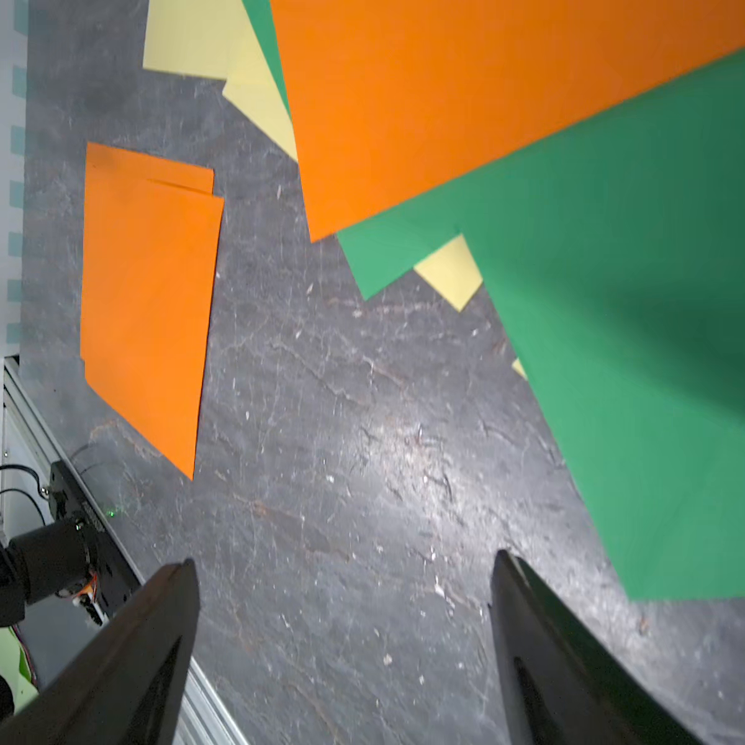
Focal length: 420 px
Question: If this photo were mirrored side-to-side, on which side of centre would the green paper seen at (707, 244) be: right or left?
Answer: Left.

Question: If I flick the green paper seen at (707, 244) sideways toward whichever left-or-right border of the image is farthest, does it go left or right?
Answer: Left.

